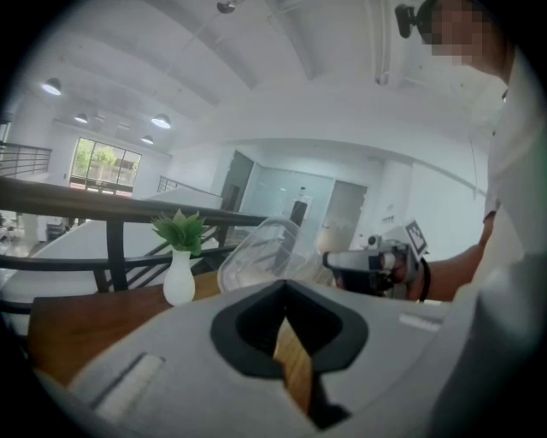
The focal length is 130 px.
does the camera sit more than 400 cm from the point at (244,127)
No.

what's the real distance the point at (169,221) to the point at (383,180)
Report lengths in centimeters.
384.6 cm.

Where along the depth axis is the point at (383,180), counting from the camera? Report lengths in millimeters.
2659 mm.

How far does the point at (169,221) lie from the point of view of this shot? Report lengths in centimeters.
27.7 cm.

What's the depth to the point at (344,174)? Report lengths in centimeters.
328.3 cm.

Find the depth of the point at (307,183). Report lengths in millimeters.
3769 mm.

